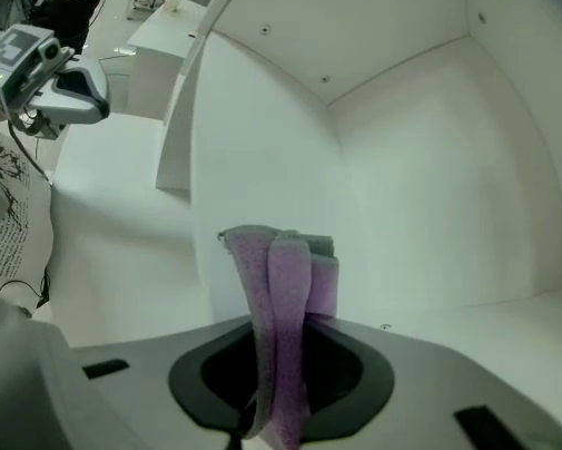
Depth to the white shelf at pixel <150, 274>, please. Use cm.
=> Estimated at 43.2 centimetres.
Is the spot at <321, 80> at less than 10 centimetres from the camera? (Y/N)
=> N
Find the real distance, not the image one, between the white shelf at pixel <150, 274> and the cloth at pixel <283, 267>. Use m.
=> Approximately 0.542 metres.
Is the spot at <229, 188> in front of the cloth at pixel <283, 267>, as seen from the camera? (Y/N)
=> N
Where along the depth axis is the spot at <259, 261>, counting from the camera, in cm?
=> Maybe 9.5 centimetres.
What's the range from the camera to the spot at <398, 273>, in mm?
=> Approximately 217 millimetres.
